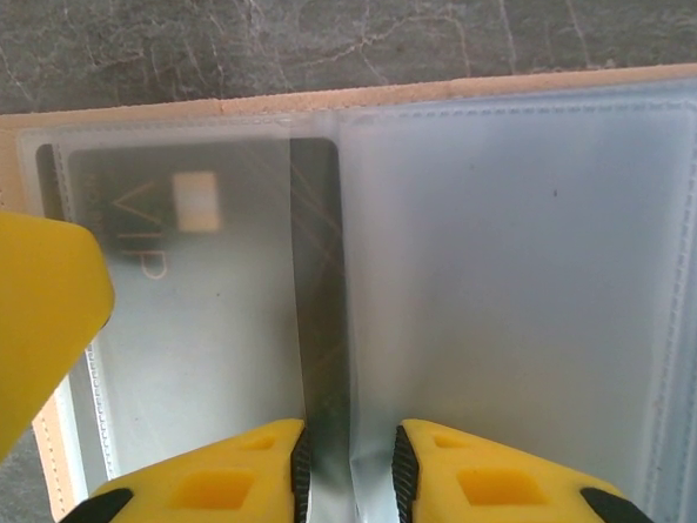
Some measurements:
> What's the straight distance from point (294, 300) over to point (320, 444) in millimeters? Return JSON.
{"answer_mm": 31}
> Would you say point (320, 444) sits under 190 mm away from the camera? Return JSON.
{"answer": true}
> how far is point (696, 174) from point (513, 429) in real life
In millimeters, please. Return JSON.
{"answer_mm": 51}
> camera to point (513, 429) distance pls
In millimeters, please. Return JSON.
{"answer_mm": 82}
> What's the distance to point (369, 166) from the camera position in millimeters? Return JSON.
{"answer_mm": 79}
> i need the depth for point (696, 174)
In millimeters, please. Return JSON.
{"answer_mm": 68}
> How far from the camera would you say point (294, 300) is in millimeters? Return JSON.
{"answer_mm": 87}
